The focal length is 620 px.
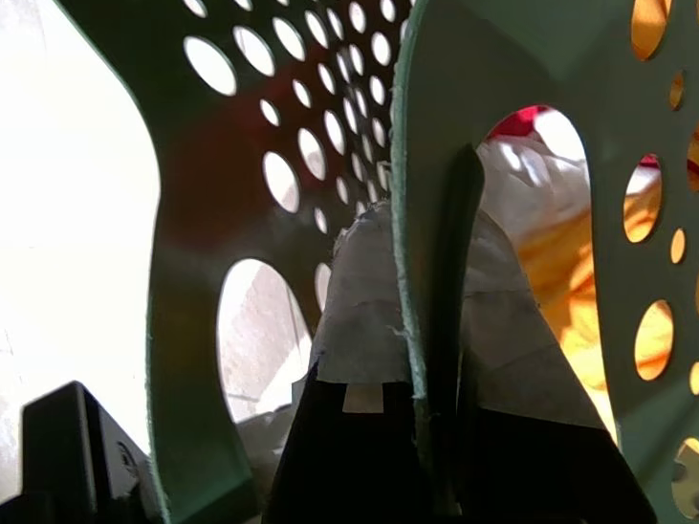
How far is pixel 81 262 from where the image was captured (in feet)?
3.122

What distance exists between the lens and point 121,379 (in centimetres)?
98.5

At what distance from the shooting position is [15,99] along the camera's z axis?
92.7 centimetres

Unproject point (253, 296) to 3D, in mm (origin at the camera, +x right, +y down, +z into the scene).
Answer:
(-116, 40, 764)

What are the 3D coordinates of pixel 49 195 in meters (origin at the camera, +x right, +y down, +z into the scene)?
(-0.456, -0.103, 0.950)

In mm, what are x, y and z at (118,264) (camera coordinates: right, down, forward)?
(-332, 1, 901)

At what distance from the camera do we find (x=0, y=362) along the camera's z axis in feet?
3.969

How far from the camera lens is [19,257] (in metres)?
1.048

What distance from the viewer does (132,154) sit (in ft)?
2.678

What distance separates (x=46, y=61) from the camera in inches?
33.94

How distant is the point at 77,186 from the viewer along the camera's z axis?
2.955 ft

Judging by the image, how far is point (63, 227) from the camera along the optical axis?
3.118ft
